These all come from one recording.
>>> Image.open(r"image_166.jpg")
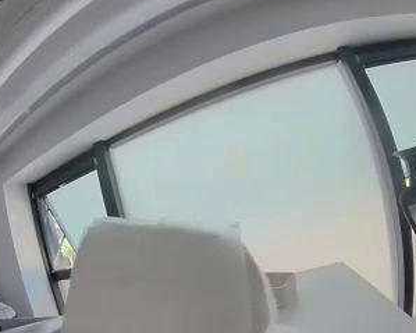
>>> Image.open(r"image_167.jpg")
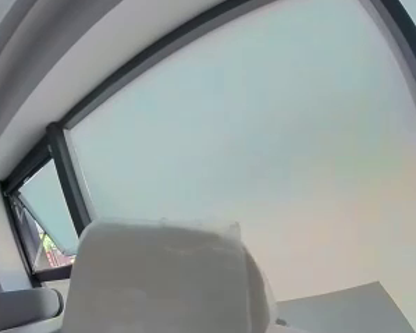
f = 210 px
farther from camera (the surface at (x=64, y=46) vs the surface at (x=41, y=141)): the surface at (x=41, y=141)
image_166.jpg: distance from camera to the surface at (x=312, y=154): 1.21 m
